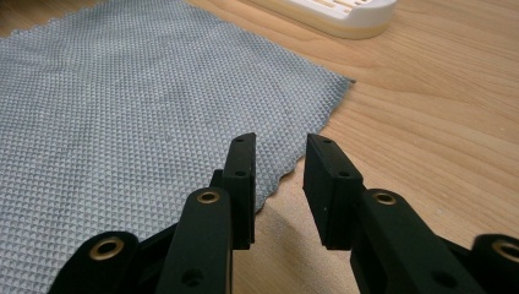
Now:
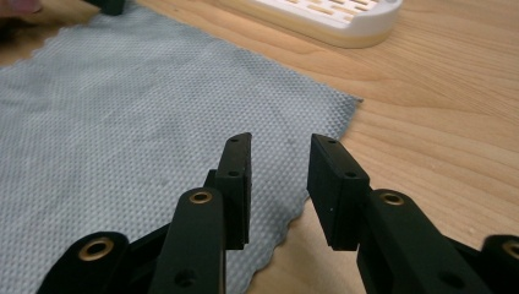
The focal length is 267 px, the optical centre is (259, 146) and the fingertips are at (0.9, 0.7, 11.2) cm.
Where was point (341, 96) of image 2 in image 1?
[336, 77]
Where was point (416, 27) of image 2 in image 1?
[410, 25]
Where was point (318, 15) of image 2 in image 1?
[321, 6]
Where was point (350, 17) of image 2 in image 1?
[350, 10]
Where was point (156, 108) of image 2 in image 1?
[164, 76]
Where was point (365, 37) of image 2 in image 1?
[362, 28]
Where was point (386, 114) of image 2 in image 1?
[376, 96]
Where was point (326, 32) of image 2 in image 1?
[326, 22]
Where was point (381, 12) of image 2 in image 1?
[378, 6]
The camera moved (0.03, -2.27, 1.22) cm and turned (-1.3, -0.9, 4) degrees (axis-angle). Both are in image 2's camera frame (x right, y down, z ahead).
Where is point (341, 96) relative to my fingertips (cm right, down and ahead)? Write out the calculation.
Match in image 1: (336, 77)
Lens distortion: small
Corrected for the turn = (336, 77) rotated by (1.3, 0.9, -4) degrees = (336, 65)
Disparity in y = 65 − 96 = -31 px
Pixels from centre = 65 − 146 = -81 px
Depth = (focal length × move down − pixels from centre × move ahead) ÷ disparity = (267 × (-2.27) − (-81) × 1.22) ÷ (-31) = (-606.09 − (-98.82)) ÷ (-31) = -507.27 ÷ (-31) = 16.4 cm
Right of the camera = (x − centre x) × depth ÷ focal length = (341 − 259) × 16.4 ÷ 267 = 5.0 cm
Down from the camera = (y − centre y) × depth ÷ focal length = (96 − 146) × 16.4 ÷ 267 = -3.1 cm
Offset = (right, down, depth) − fingertips = (5.0, -3.1, 16.4) − (0.9, 0.7, 11.2) = (4.1, -3.8, 5.2) cm
Would closing now pinch that exact spot? no
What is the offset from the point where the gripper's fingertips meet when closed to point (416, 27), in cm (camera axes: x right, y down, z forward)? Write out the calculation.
Match in image 1: (410, 25)
Lens distortion: small
Corrected for the turn = (410, 25) rotated by (1.3, 0.9, -4) degrees = (408, 6)
Disparity in y = 6 − 27 = -21 px
Pixels from centre = 6 − 146 = -140 px
Depth = (focal length × move down − pixels from centre × move ahead) ÷ disparity = (267 × (-2.27) − (-140) × 1.22) ÷ (-21) = (-606.09 − (-170.8)) ÷ (-21) = -435.29 ÷ (-21) = 20.7 cm
Right of the camera ≈ 12.4 cm
Down from the camera ≈ -9.3 cm
Offset = (right, down, depth) − fingertips = (12.4, -9.3, 20.7) − (0.9, 0.7, 11.2) = (11.5, -10.0, 9.5) cm
Would closing now pinch that exact spot? no
